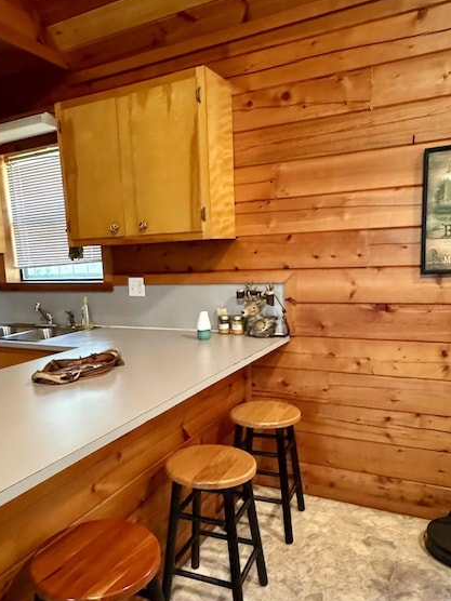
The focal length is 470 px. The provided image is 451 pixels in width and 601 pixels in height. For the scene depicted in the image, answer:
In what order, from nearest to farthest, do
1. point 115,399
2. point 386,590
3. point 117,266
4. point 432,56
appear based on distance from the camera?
1. point 115,399
2. point 386,590
3. point 432,56
4. point 117,266

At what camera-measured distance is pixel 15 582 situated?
1159mm

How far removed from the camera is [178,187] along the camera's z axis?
2.42m

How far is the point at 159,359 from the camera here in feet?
6.57

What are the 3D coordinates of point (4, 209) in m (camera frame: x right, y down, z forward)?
(-1.60, -0.65, 3.41)

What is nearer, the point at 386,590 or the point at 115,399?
the point at 115,399

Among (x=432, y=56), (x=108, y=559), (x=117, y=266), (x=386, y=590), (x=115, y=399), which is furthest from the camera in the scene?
(x=117, y=266)

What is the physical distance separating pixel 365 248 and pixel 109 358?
133 cm

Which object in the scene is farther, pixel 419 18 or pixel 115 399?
pixel 419 18

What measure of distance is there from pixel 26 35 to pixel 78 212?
38.9 inches

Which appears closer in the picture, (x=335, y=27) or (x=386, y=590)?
(x=386, y=590)

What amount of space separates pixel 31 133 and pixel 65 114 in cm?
47

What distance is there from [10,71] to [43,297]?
4.74ft

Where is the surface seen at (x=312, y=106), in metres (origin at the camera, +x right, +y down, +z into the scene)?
(0.41, -0.92, 2.44)

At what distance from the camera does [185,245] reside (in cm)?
280

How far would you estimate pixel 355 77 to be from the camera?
235 cm

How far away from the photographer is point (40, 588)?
1.04 meters

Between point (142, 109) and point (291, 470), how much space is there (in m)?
2.08

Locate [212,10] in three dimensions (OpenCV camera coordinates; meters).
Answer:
(-0.07, -1.42, 2.51)

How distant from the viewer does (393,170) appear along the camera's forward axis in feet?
7.55

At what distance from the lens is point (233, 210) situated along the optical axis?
262cm

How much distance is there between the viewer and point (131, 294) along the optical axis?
116 inches

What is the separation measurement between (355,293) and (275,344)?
0.47m
